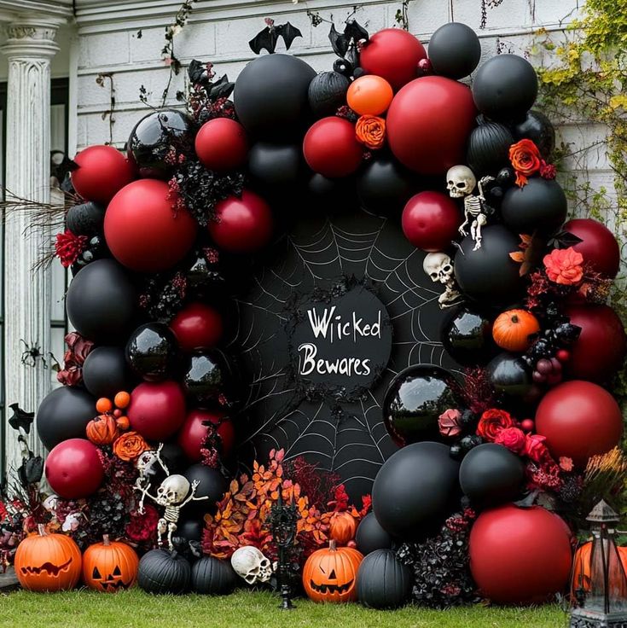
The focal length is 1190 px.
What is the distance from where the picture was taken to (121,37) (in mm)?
8047

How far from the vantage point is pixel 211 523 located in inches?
270

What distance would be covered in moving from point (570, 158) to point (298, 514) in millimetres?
2502

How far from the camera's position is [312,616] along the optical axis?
235 inches

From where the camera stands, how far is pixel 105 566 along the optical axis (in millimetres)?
6742

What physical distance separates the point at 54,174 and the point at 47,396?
181 cm

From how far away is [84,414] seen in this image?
7.08 m

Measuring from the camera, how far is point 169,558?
6.62m

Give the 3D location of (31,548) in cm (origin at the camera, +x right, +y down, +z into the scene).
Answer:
(-161, 133, 676)

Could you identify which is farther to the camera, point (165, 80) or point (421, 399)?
point (165, 80)

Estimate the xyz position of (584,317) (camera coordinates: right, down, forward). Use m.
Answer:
(1.39, 0.02, 6.07)

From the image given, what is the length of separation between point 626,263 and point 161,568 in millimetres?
3058

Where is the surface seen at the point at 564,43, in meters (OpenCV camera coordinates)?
(1.40, -1.51, 6.64)

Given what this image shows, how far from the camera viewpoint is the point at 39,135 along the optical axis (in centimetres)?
795

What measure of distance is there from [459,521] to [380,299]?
1511 millimetres

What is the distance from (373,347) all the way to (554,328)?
49.6 inches

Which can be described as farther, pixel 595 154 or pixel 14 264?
pixel 14 264

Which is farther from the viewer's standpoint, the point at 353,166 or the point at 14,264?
the point at 14,264

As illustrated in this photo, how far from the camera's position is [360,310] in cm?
693

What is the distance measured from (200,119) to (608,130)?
92.9 inches
